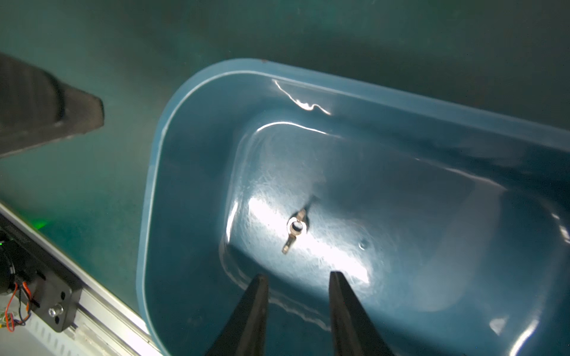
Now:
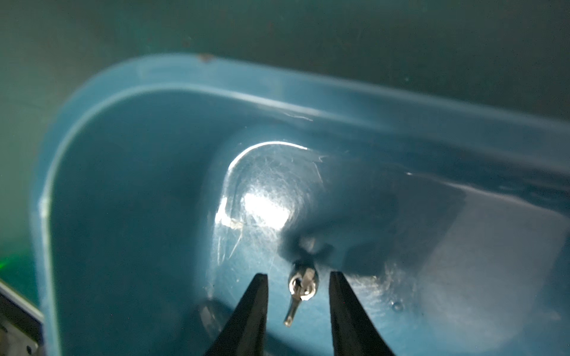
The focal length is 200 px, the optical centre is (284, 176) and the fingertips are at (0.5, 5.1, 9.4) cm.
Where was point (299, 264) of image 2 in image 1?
[296, 211]
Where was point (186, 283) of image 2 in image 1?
[211, 225]
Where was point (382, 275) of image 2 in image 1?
[352, 219]
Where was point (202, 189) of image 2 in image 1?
[229, 154]
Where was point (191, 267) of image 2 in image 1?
[216, 213]
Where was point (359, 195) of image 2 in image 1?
[338, 161]
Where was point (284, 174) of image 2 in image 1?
[288, 146]
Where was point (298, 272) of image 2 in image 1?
[294, 217]
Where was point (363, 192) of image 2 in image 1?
[341, 160]
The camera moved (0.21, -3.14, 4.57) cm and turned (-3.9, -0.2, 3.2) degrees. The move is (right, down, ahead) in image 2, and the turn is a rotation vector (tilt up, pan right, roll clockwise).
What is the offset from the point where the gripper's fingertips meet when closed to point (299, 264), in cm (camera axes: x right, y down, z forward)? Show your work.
In image 1: (296, 211)
Lens distortion: small
Without the rotation = (296, 211) rotated by (3.9, 0.2, -3.2) degrees = (298, 196)
Shift in y = 196 - 264 = -68 px
Pixels from centre = 196 - 176 = 20 px
Depth = (focal length · move down - pixels from centre · move ahead) / shift = (200 · (-3.14) - 20 · 4.57) / (-68) = (-628 - 91.4) / (-68) = -719.4 / (-68) = 10.6 cm
Right of the camera ≈ 0.8 cm
Down from the camera ≈ 4.3 cm
Offset = (right, down, depth) - fingertips = (0.8, 4.3, 10.6) - (0.5, 5.1, 9.4) = (0.3, -0.8, 1.2) cm
Between the fingers? maybe
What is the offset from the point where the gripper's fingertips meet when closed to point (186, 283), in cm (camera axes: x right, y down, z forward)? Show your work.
In image 1: (211, 225)
Lens distortion: small
Without the rotation = (211, 225) rotated by (3.9, 0.2, -3.2) degrees = (215, 215)
Shift in y = 215 - 283 = -68 px
Pixels from centre = 215 - 176 = 39 px
Depth = (focal length · move down - pixels from centre · move ahead) / shift = (200 · (-3.14) - 39 · 4.57) / (-68) = (-628 - 178.23) / (-68) = -806.23 / (-68) = 11.9 cm
Right of the camera ≈ -5.8 cm
Down from the camera ≈ 6.0 cm
Offset = (right, down, depth) - fingertips = (-5.8, 6.0, 11.9) - (0.5, 5.1, 9.4) = (-6.3, 0.9, 2.5) cm
Between the fingers? no
